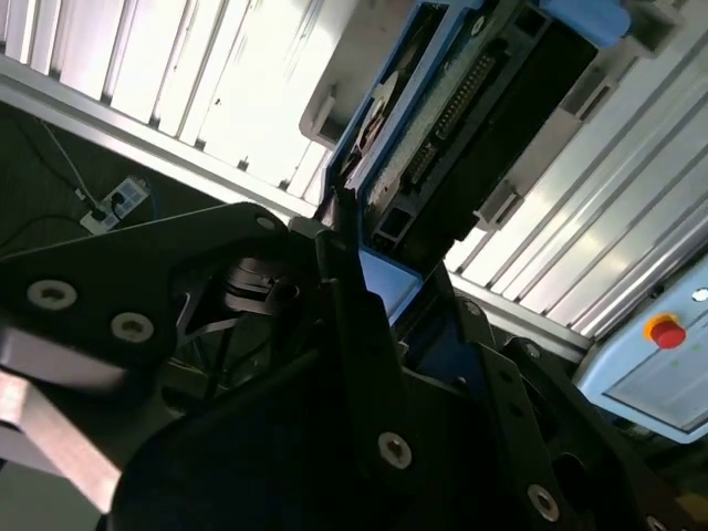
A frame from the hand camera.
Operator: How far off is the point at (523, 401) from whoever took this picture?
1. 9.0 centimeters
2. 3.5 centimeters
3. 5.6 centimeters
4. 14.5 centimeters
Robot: 1. 9.0 centimeters
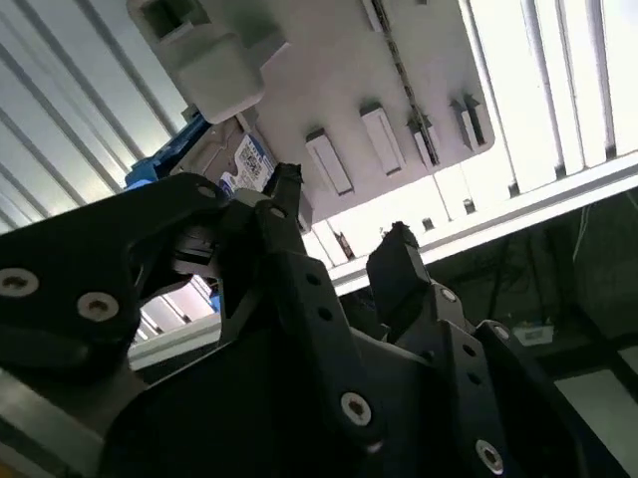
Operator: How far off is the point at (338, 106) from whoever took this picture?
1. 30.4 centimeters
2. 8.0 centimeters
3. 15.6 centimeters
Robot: 1. 30.4 centimeters
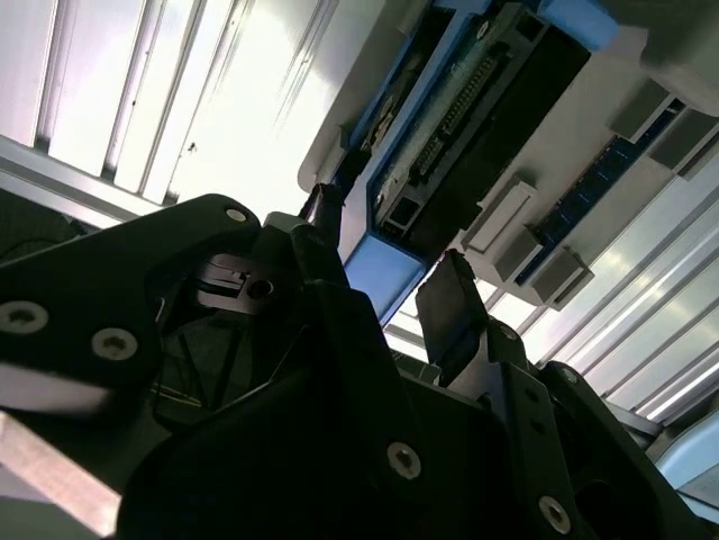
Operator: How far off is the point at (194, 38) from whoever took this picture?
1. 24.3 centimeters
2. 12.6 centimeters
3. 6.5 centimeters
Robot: 1. 24.3 centimeters
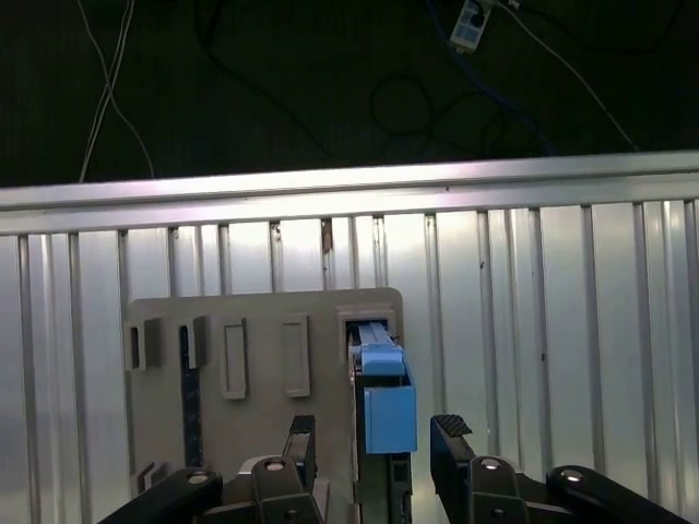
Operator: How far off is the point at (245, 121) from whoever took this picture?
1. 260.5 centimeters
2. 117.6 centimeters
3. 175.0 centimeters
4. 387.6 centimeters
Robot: 2. 117.6 centimeters
